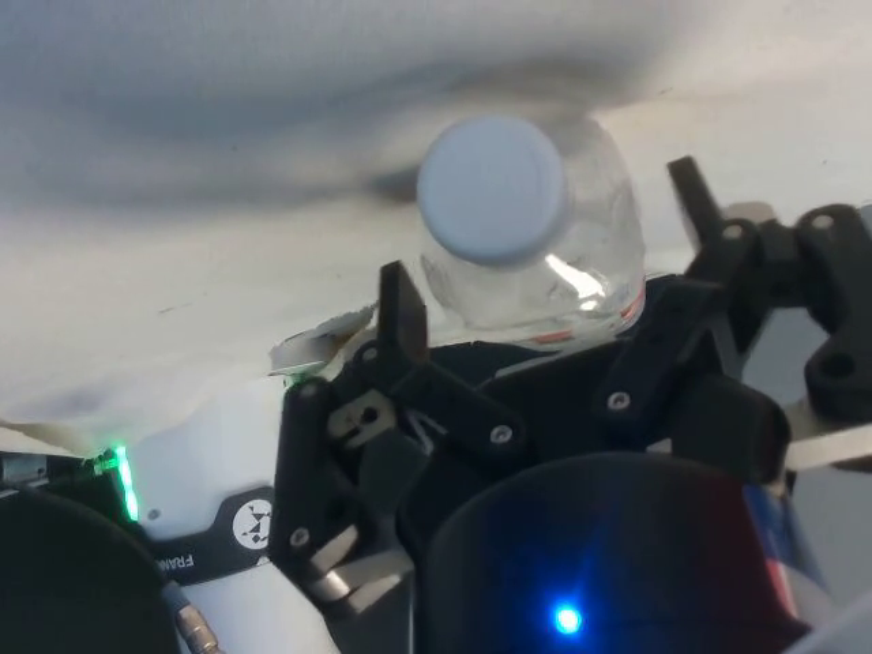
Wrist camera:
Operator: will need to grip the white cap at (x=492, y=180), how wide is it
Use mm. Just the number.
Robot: 31
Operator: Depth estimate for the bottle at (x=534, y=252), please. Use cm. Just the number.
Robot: 17.6
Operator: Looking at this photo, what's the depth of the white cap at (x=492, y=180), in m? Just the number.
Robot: 0.171
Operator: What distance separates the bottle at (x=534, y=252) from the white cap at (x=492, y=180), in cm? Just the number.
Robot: 1.8
